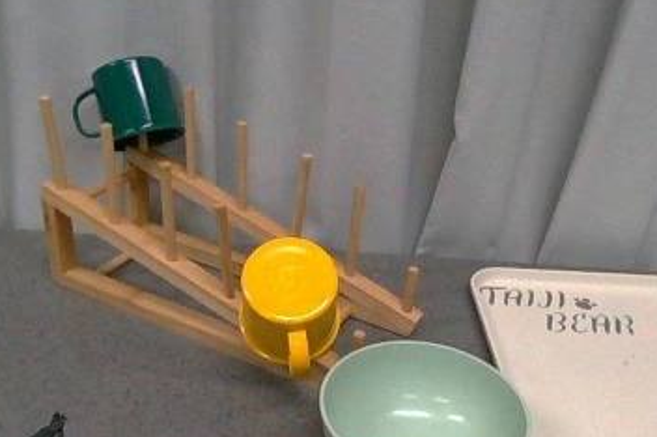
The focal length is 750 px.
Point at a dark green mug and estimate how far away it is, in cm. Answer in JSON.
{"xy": [133, 96], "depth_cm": 65.9}
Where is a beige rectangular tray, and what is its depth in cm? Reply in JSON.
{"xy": [628, 366], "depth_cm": 63.1}
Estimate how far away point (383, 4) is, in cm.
62.9
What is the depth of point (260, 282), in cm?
51.0
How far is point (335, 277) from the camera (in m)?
0.514
